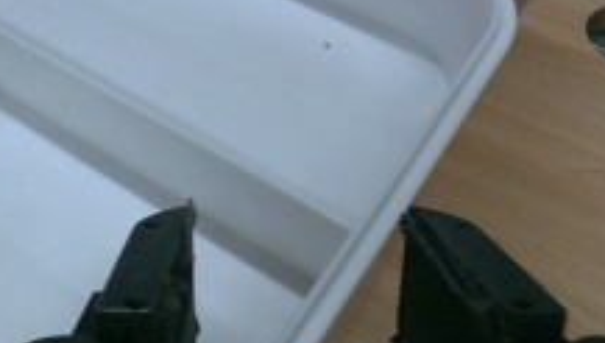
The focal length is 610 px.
Give me the depth of point (87, 232).
Answer:
~13.3 centimetres
Work out how far point (294, 135) is from the camera's viewpoint.
Answer:
~15.1 centimetres
Find the distance between point (441, 227) and the camera.
Answer:
~9.2 centimetres
How much distance separates the camera from point (271, 296)?
Answer:
~13.1 centimetres
